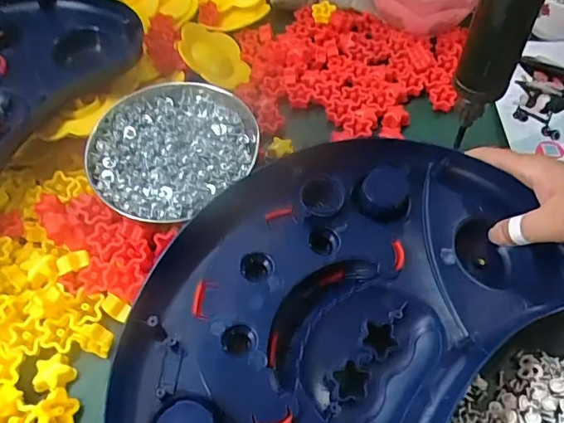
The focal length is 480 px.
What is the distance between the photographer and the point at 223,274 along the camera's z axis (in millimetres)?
314

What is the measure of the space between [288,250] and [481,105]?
0.195 meters

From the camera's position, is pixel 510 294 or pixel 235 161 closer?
pixel 510 294

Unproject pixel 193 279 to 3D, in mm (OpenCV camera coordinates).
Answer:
(-57, 44, 309)

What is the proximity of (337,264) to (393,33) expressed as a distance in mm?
288

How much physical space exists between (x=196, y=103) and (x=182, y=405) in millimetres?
240

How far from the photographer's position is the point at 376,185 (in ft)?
1.135

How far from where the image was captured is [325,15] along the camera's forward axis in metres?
0.492

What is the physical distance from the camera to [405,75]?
46.9cm

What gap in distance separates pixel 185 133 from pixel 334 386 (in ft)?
0.718

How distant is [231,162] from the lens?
36.7 centimetres

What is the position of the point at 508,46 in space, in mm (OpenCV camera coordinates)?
(160, -116, 338)

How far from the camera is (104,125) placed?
1.254 ft

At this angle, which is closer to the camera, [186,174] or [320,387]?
[320,387]

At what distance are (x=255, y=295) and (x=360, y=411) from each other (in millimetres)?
94

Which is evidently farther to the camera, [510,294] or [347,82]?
[347,82]

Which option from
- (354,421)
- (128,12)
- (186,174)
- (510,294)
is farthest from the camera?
(128,12)

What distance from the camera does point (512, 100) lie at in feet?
1.532

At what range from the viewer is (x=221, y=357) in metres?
0.292

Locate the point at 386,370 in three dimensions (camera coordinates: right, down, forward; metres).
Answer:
(0.066, 0.100, 0.302)

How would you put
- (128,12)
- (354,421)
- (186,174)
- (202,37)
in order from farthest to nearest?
(202,37), (128,12), (186,174), (354,421)

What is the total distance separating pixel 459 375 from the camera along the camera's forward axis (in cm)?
28.9

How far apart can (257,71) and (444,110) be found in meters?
0.183
